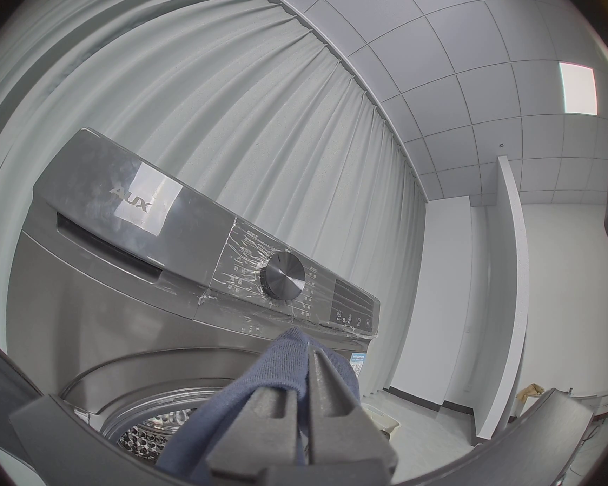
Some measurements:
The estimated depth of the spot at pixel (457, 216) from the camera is 91.1 inches.
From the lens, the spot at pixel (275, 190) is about 34.3 inches away.
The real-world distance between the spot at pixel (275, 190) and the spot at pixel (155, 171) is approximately 29.5 inches.
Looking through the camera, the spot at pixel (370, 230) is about 55.0 inches away.
